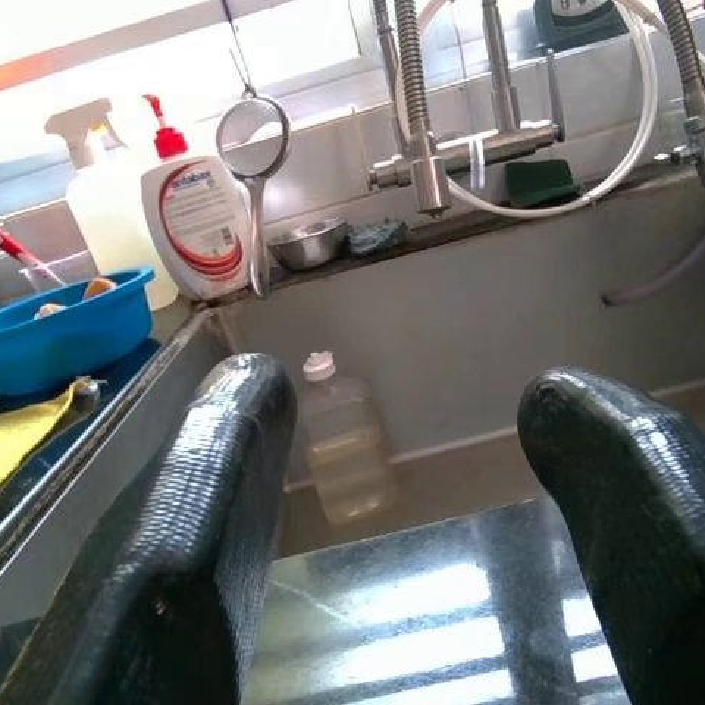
<question>What width must the gripper clear to close on the bottle near (x=353, y=476)?</question>
<answer>~2.9 in.</answer>
<question>Can u tell how long the bottle near (x=353, y=476) is</question>
<answer>~6.5 in.</answer>
<question>What's the distance to the bottle near (x=353, y=476) from the camera position?</question>
<answer>~22.4 in.</answer>
